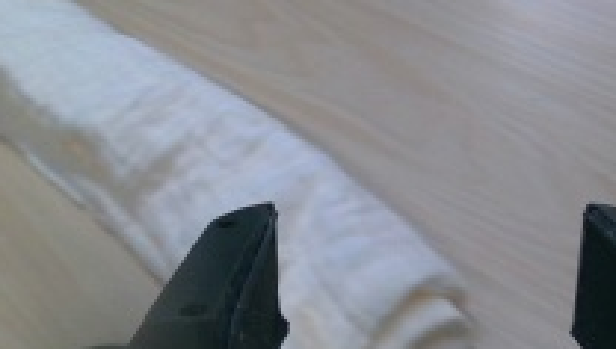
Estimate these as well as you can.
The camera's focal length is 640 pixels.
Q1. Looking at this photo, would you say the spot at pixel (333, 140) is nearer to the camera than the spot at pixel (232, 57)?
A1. Yes

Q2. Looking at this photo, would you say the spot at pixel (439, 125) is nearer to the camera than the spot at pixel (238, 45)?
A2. Yes

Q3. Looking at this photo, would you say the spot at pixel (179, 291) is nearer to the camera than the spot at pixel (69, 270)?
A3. Yes

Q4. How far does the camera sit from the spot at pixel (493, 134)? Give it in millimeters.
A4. 241

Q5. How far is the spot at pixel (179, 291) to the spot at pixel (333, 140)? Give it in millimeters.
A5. 185

